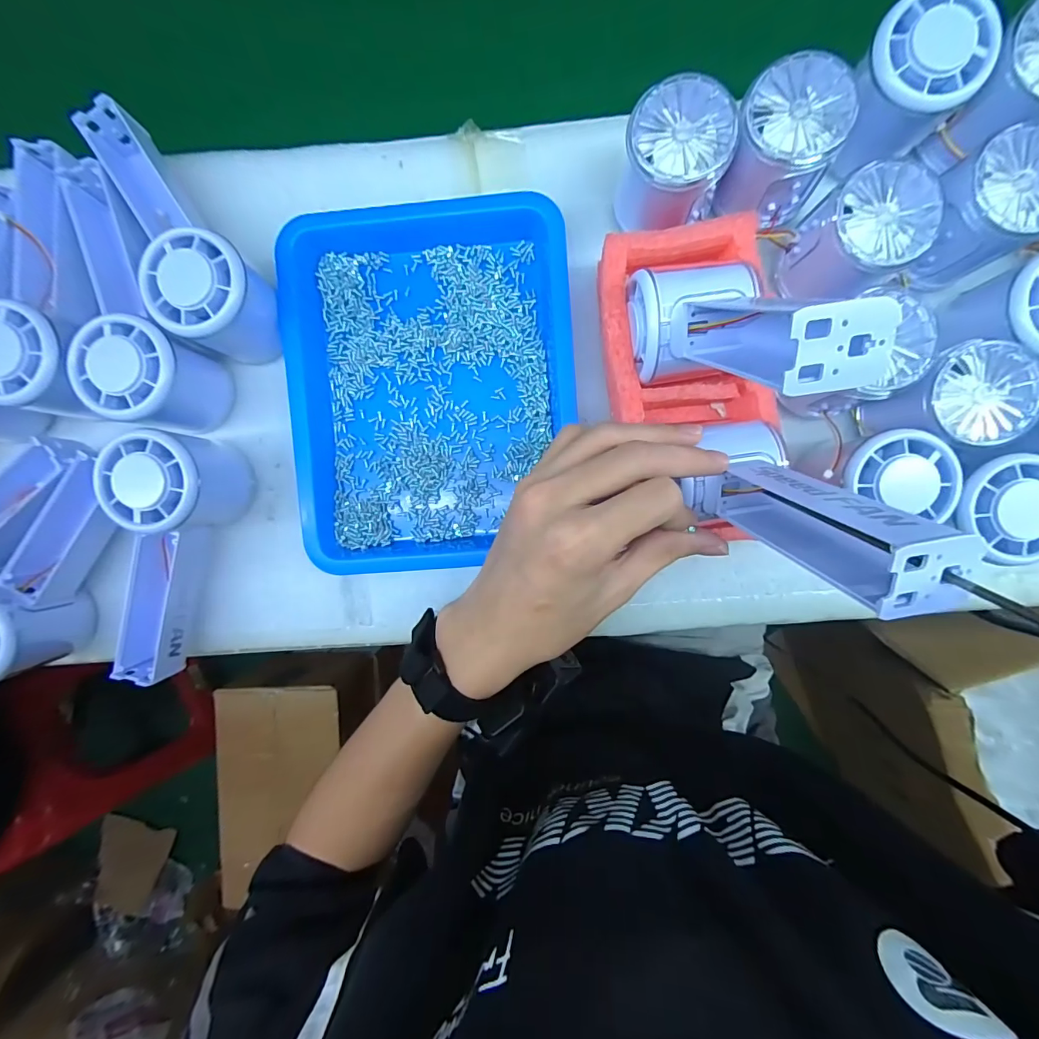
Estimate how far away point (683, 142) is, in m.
0.226
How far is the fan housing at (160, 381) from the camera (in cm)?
27.0
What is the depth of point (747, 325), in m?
0.165
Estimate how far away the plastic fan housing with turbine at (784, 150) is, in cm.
24.5
